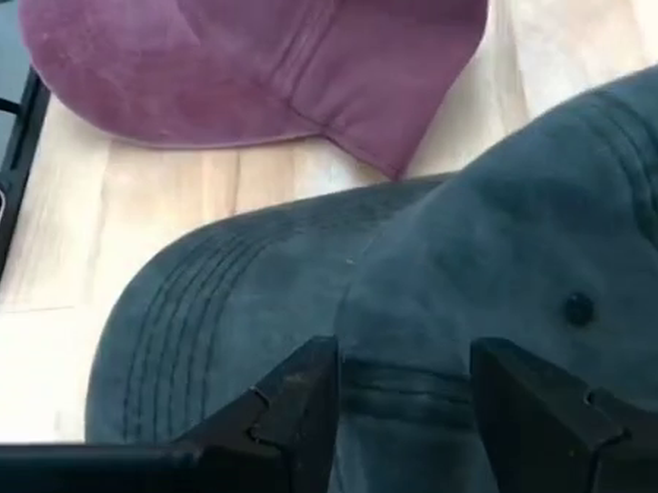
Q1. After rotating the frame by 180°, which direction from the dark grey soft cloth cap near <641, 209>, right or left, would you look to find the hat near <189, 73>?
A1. right

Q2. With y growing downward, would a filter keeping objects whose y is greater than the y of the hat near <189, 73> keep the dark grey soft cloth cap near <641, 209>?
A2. yes

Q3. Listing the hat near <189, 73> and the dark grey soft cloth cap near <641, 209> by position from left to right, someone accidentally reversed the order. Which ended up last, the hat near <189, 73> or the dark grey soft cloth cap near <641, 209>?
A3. the hat

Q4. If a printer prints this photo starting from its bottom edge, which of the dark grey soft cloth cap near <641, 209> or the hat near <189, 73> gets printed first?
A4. the dark grey soft cloth cap

